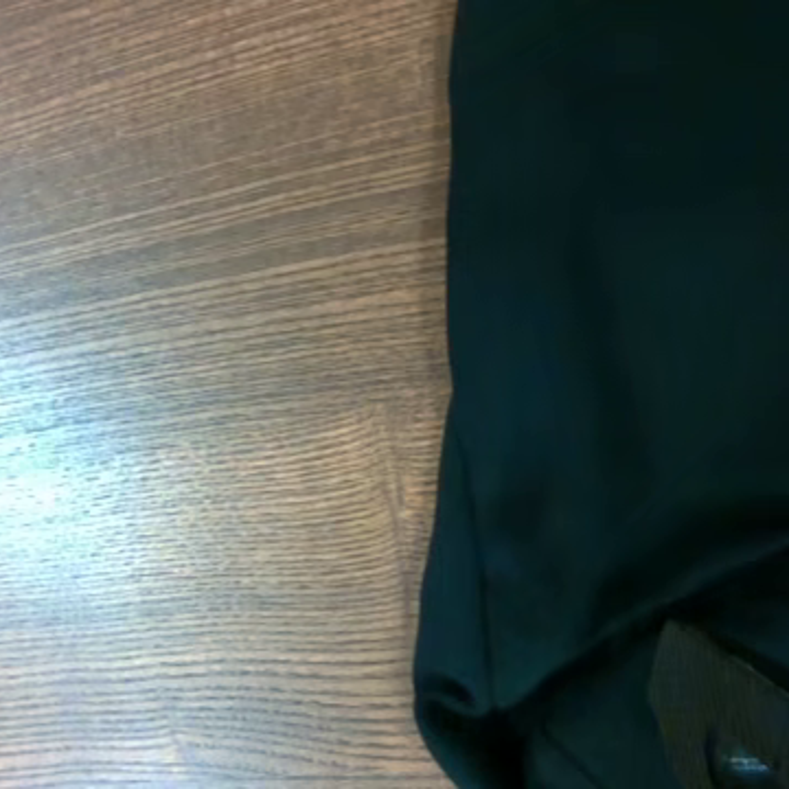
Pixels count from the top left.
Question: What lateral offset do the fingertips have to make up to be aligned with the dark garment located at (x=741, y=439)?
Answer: 3.9 inches to the right

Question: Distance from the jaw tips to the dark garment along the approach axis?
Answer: ~3.1 inches

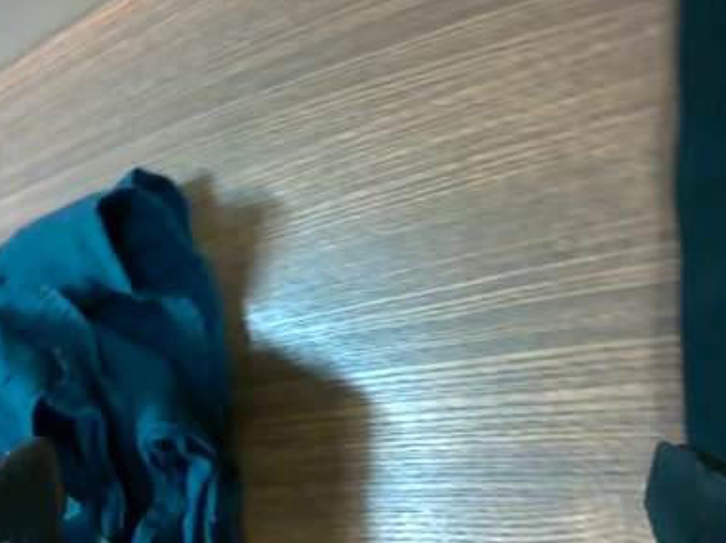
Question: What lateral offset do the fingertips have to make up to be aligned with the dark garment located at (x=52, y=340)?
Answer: 4.8 inches to the left

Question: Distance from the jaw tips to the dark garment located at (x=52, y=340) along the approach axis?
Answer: ~5.0 inches

